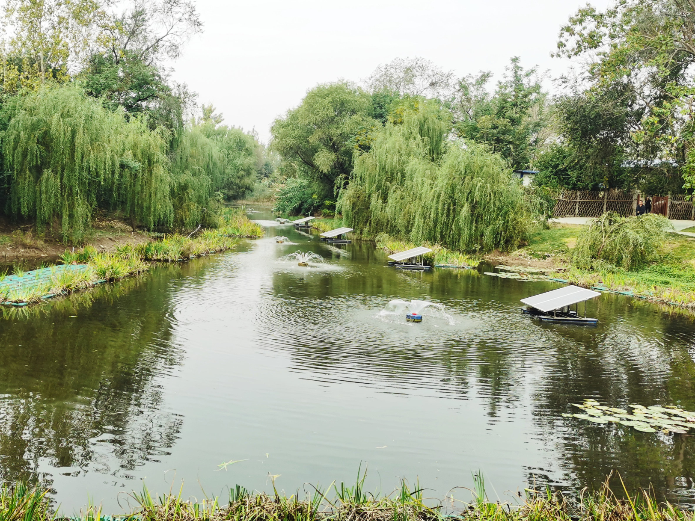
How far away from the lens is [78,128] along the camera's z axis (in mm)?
15166

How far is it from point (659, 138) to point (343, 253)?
1141 centimetres

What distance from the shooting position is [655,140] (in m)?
20.8

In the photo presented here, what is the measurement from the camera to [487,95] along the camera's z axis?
4118cm

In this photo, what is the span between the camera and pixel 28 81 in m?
18.7

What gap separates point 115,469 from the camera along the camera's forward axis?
459 centimetres

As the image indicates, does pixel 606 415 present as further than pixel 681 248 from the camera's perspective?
No

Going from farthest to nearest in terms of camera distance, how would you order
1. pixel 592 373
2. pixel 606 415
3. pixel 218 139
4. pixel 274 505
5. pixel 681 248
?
pixel 218 139 > pixel 681 248 > pixel 592 373 > pixel 606 415 > pixel 274 505

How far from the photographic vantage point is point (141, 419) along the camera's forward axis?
568cm

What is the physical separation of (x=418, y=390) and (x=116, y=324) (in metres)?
5.21

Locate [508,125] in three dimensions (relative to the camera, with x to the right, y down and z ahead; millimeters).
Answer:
(8261, -7092, 30150)

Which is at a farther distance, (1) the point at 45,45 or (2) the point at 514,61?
(2) the point at 514,61

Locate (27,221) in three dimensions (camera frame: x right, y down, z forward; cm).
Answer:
(-1034, -125, 1733)

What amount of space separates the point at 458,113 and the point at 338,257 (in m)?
25.2

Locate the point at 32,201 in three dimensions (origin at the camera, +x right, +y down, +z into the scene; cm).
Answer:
(-901, -169, 1532)

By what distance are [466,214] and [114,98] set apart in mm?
14744

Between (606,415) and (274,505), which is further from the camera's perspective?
(606,415)

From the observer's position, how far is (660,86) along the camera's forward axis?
68.5ft

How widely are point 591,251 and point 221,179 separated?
1703cm

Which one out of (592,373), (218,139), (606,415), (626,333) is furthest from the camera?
(218,139)

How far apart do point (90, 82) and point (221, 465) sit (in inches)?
808

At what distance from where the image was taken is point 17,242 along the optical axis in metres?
16.1

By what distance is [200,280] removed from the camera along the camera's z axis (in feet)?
46.9
